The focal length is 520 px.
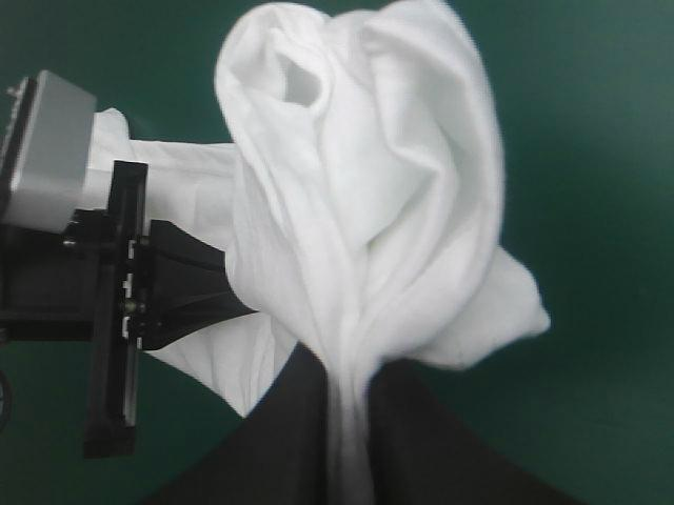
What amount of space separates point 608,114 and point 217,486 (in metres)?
0.205

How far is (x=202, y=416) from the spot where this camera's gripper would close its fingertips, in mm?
256

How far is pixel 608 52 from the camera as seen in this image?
20.7cm

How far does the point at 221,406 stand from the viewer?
0.333 m

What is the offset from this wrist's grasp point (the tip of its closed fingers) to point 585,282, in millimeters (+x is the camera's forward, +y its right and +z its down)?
(93, 101, -10)

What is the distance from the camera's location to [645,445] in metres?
0.205

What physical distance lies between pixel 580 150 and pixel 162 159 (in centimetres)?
25.7

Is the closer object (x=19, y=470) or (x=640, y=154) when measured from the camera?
(x=640, y=154)

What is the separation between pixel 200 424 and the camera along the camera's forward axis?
34.5 cm

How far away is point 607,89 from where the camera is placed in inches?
8.19

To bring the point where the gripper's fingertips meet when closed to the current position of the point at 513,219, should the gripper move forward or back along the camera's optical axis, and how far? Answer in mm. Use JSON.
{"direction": "forward", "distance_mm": 108}

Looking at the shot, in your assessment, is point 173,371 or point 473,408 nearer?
point 473,408

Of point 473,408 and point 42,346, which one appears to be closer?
point 473,408

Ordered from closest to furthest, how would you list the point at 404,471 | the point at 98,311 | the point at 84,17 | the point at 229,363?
the point at 404,471, the point at 98,311, the point at 229,363, the point at 84,17

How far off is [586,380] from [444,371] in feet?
0.204

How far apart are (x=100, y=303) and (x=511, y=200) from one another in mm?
176

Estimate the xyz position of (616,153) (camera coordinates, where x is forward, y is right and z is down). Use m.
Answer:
(0.207, 0.111, -0.030)

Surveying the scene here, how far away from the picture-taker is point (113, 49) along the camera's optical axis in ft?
1.293

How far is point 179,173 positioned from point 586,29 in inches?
9.61

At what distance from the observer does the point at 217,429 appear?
13.23 inches

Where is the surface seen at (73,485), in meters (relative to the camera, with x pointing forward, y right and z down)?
(0.437, -0.219, 0.215)

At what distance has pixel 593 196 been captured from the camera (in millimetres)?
212

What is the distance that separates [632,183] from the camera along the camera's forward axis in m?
0.204

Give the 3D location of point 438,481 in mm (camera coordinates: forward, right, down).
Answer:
(63, 12, 31)

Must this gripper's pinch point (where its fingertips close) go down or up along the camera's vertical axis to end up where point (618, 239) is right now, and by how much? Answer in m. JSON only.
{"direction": "up", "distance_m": 0.028}

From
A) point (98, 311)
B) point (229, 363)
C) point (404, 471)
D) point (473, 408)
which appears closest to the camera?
point (404, 471)

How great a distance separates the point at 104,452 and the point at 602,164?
0.218 meters
